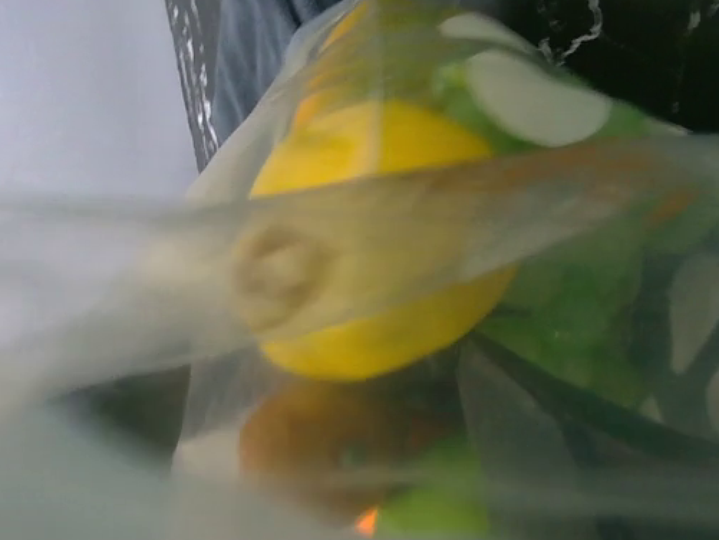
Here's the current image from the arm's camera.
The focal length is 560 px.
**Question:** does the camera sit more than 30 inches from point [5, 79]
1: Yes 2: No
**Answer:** 2: No

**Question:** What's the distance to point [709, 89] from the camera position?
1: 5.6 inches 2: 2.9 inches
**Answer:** 1: 5.6 inches

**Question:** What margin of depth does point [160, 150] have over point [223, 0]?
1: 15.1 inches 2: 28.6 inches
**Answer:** 1: 15.1 inches

